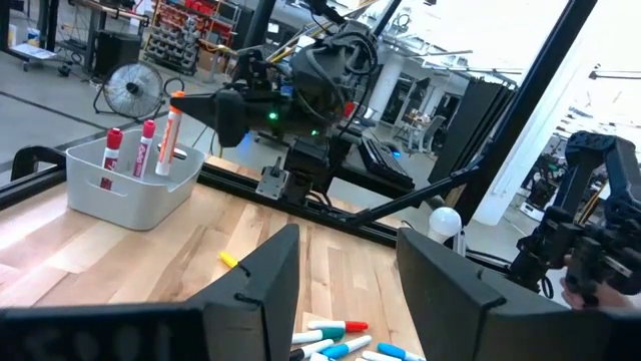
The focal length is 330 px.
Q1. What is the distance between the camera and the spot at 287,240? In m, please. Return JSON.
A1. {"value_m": 0.09}

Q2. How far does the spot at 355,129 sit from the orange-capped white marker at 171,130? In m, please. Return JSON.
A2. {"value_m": 0.72}

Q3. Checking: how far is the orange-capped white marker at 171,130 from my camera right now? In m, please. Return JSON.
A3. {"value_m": 0.44}

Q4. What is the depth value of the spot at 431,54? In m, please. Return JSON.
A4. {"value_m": 4.42}

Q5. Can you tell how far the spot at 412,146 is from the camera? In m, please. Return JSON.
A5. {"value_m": 4.81}

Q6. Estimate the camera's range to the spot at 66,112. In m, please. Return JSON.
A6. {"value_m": 2.76}

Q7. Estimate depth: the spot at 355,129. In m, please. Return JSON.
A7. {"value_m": 1.08}

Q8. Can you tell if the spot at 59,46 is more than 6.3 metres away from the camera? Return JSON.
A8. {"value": false}

